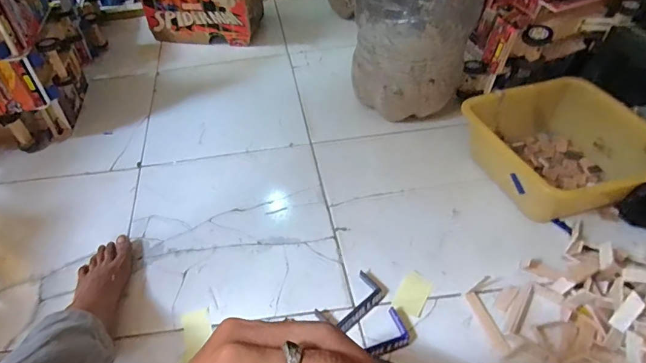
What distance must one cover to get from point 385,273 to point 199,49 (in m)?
0.878

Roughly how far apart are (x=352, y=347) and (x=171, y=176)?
757 millimetres

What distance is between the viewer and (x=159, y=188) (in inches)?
34.11

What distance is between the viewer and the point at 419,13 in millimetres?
815

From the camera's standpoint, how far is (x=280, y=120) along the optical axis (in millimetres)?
1011

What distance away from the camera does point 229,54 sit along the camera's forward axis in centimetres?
119.8

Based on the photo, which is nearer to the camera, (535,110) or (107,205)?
(107,205)

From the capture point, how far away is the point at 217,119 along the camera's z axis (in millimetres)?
1011

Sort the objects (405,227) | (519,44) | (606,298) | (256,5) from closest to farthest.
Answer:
(606,298)
(405,227)
(519,44)
(256,5)

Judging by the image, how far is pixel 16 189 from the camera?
85.5 centimetres

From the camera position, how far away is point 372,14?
83.2cm

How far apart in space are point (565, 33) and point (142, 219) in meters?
0.952

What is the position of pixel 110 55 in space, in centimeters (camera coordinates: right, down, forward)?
(-67.0, -39.7, 121.2)

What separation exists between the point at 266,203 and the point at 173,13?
726 millimetres

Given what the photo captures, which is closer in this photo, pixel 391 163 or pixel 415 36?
pixel 415 36

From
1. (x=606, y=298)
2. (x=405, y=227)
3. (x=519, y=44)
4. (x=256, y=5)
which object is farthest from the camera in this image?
(x=256, y=5)

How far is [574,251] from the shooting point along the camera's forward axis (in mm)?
746

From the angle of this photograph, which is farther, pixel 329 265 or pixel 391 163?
pixel 391 163

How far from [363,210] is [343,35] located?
0.658 metres

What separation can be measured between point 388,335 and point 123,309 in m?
0.427

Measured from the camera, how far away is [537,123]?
0.959m

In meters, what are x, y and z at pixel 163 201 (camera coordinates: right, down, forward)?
(-0.338, 0.043, 0.844)

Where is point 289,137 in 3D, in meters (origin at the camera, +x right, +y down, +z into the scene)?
(-0.083, -0.104, 0.973)
